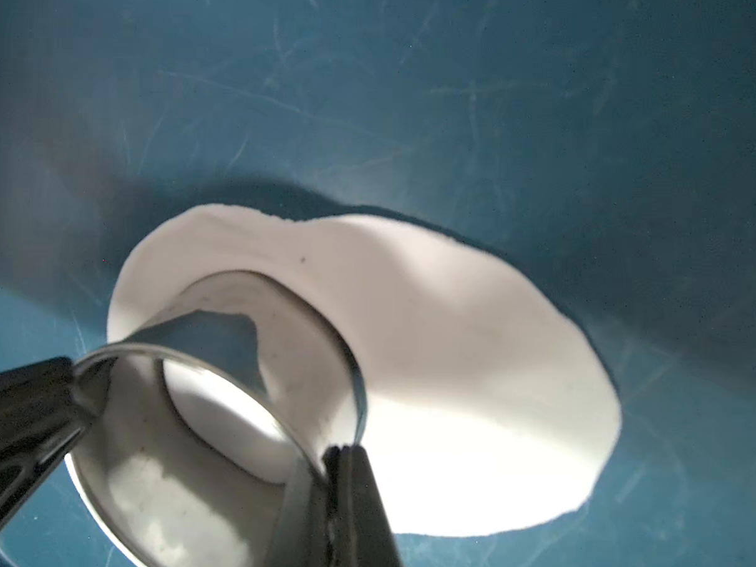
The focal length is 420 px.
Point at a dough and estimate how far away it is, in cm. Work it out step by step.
Pixel: (492, 405)
Edges: (179, 215), (590, 491)
Size in the image = √((590 − 179)² + (491 − 215)²) = 495 px
Real size ≈ 11.5 cm
Distance from the camera = focal length × real size / size in the image = 420 × 11.5 / 495 = 9.8 cm
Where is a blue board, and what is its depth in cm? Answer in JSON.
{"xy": [596, 65], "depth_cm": 7.1}
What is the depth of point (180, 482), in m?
0.119
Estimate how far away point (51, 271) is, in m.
0.128
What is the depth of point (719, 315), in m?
0.078
